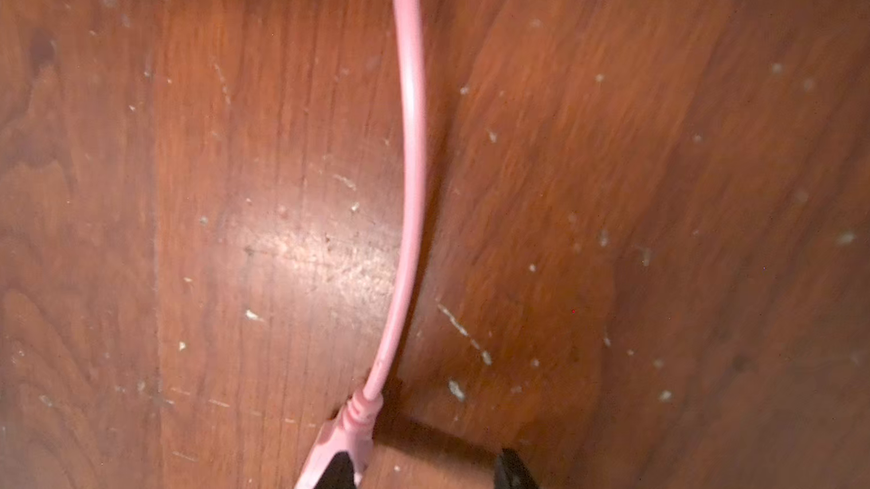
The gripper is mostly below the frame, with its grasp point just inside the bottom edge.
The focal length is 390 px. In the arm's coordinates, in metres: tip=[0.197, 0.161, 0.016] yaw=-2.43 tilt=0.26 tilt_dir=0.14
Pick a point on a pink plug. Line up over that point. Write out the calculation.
Pink plug: at (345, 434)
Spot straight below the gripper: (426, 442)
Offset right in the image ≈ -0.021 m
Offset up in the image ≈ 0.003 m
Image right, in the arm's axes = (cos(yaw), sin(yaw)) = (cos(-2.43), sin(-2.43)) = (-0.757, -0.653)
Image up, in the arm's axes = (-sin(yaw), cos(yaw)) = (0.653, -0.757)
Move = offset right × image right + offset up × image up = -0.021 × (-0.757, -0.653) + 0.003 × (0.653, -0.757) = (0.018, 0.011) m
New position = tip + move = (0.197, 0.161) + (0.018, 0.011) = (0.215, 0.172) m
Distance to move = √(0.018² + 0.011²) = 0.021 m
Already lined up (within 0.02 m)? 0.021 ≥ 0.02, so no
